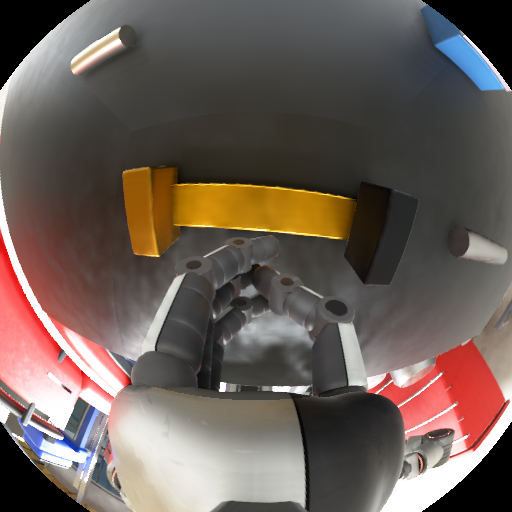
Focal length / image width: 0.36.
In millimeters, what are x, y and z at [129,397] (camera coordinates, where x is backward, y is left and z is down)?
(-24, 27, 30)

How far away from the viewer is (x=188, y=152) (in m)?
0.15

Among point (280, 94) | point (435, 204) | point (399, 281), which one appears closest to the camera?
point (280, 94)

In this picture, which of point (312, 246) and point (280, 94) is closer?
point (280, 94)

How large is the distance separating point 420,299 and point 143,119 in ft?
1.49

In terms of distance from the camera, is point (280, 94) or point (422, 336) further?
point (422, 336)

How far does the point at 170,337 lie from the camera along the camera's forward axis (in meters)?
0.04

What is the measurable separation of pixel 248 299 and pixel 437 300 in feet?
1.18

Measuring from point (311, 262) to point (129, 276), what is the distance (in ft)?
0.80

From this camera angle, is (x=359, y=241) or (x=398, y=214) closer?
(x=398, y=214)

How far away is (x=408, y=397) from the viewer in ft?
3.39

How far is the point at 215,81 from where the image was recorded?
11.2 centimetres

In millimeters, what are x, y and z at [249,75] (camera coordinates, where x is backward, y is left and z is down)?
(-108, 6, -163)

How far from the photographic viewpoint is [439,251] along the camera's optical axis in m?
0.17

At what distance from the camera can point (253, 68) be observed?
104 millimetres

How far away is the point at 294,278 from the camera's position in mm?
112

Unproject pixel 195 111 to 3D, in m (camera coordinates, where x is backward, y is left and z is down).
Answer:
(-0.126, 0.056, -0.134)

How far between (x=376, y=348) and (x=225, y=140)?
1.341ft

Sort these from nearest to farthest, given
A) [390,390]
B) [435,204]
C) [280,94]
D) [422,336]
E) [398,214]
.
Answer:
[398,214] < [280,94] < [435,204] < [422,336] < [390,390]

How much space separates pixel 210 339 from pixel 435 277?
13.11 inches

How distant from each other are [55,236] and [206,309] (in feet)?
1.27

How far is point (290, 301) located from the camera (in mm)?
99

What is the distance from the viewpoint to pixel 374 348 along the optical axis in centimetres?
27.2
